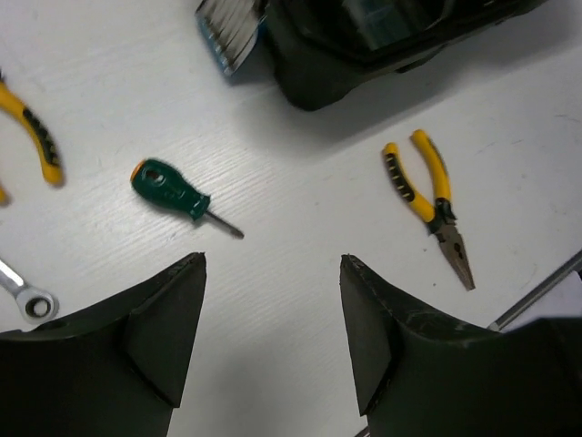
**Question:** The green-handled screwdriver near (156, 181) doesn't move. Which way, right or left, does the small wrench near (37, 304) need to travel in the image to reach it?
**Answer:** right

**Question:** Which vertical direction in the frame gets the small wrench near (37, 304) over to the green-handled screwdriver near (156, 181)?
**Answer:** up

